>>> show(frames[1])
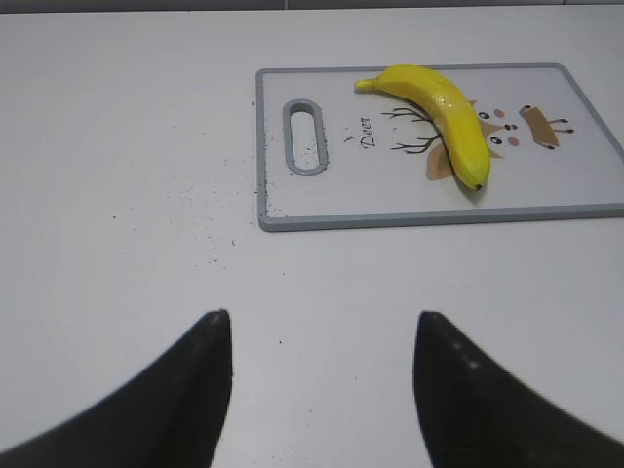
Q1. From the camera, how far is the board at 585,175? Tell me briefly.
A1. 0.450 metres from the camera.

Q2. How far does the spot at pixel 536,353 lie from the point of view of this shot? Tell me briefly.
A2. The spot at pixel 536,353 sits about 0.346 metres away.

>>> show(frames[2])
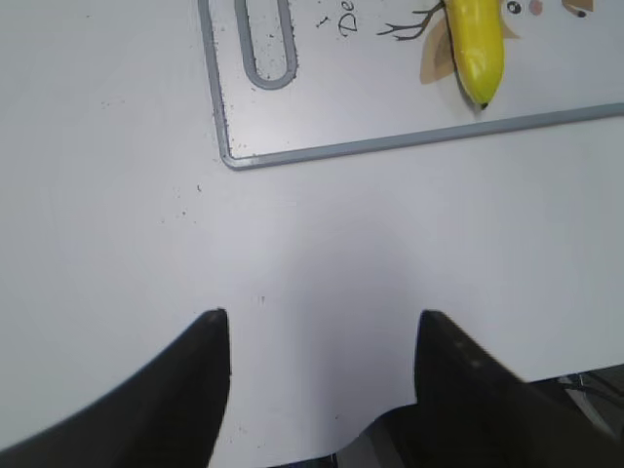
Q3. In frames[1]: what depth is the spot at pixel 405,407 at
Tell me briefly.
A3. Somewhere near 0.321 metres.

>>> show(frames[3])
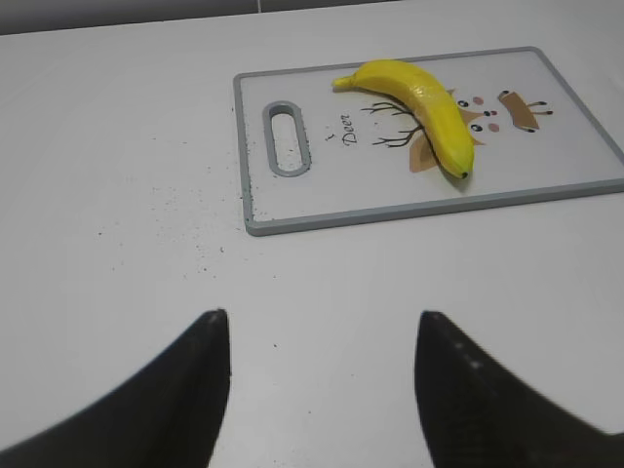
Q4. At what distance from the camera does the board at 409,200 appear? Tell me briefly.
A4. Roughly 0.423 metres from the viewpoint.

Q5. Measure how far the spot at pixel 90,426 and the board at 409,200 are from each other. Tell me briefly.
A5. approx 0.374 metres

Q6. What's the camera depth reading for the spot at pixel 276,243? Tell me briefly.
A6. Depth: 0.407 metres.

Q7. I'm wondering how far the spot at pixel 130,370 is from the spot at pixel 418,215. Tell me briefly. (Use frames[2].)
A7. They're about 0.244 metres apart.

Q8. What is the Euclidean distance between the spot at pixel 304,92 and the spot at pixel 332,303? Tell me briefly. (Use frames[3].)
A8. Around 0.261 metres, point to point.

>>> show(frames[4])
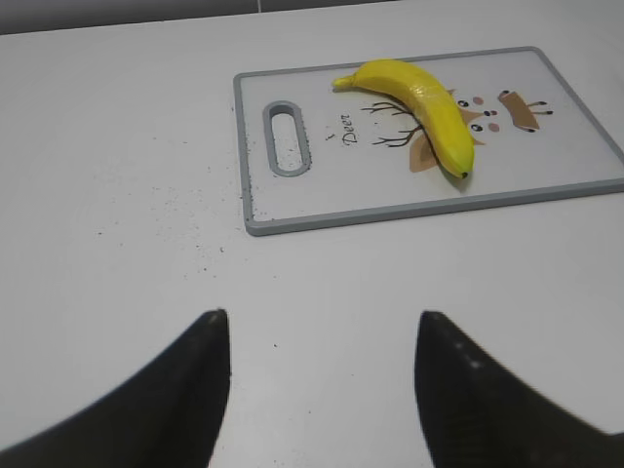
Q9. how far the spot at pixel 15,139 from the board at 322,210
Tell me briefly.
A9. About 0.332 metres.

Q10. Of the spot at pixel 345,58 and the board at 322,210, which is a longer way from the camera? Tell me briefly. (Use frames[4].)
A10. The farther one is the spot at pixel 345,58.

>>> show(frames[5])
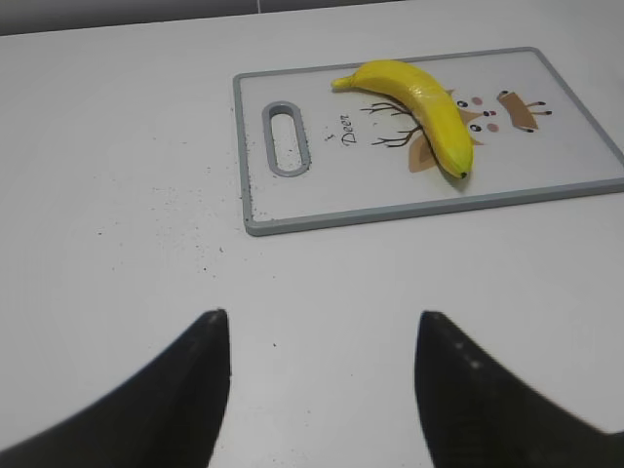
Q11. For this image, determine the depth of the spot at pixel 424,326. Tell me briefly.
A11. Roughly 0.110 metres.

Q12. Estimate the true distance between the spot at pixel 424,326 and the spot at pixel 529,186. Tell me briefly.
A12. Around 0.364 metres, point to point.

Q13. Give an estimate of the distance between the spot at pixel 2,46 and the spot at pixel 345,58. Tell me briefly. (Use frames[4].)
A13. I get 0.437 metres.

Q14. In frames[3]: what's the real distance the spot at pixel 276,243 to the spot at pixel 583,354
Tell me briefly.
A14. Somewhere around 0.243 metres.

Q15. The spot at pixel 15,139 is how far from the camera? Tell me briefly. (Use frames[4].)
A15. About 0.497 metres.

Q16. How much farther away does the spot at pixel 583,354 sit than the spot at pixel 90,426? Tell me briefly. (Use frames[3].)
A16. The spot at pixel 583,354 is farther by 0.267 metres.

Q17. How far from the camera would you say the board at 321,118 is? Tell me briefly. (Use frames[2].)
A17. The depth is 0.364 metres.

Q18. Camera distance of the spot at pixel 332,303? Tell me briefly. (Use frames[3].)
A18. Maybe 0.368 metres.

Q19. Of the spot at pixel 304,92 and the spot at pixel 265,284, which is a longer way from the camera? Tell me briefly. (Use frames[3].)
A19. The spot at pixel 304,92 is further away.

